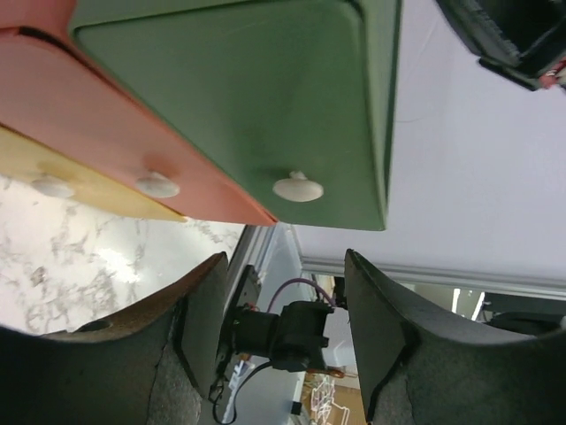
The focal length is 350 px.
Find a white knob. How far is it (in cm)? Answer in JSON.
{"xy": [295, 189], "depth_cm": 14.7}
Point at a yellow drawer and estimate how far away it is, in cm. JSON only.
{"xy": [26, 159], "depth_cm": 16.8}
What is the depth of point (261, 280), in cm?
61.6
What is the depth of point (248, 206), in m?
0.209
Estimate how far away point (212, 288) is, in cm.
11.8
